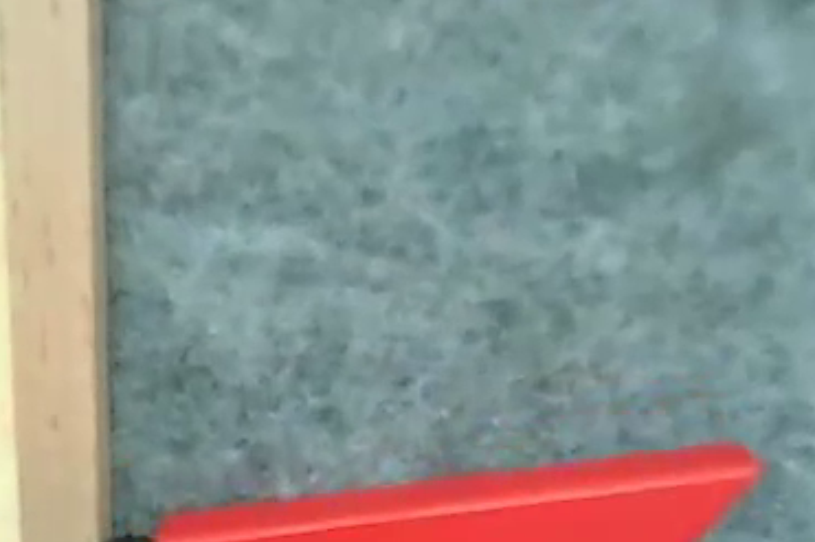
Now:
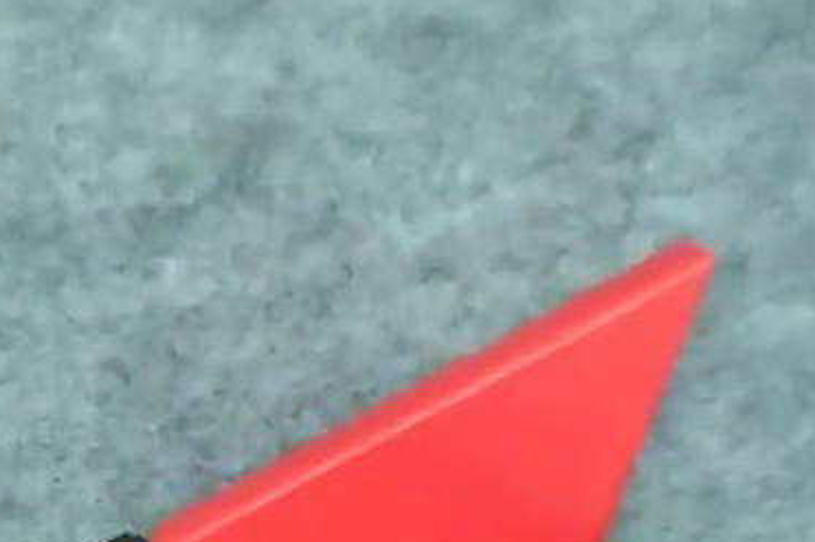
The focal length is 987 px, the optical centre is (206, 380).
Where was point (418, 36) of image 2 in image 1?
out of view
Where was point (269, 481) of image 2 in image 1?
[625, 475]
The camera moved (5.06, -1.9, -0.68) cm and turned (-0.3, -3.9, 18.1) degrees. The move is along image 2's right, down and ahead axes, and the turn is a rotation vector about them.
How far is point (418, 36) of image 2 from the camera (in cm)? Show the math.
Same point in image 1: out of view, so can't triangulate
Depth ≈ 11.1 cm
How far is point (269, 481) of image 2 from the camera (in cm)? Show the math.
Same point in image 1: (625, 475)
Lens distortion: small
Without the rotation = (625, 475) rotated by (0.3, 3.9, -18.1) degrees = (714, 323)
Shift in x = 714 − 269 = 445 px
Pixels from centre = 714 − 206 = 508 px
Depth = (focal length × move right − pixels from centre × move ahead) / shift = (987 × 5.06 − 508 × (-0.68)) / 445 = (4994.22 − (-345.44)) / 445 = 5339.66 / 445 = 12.0 cm
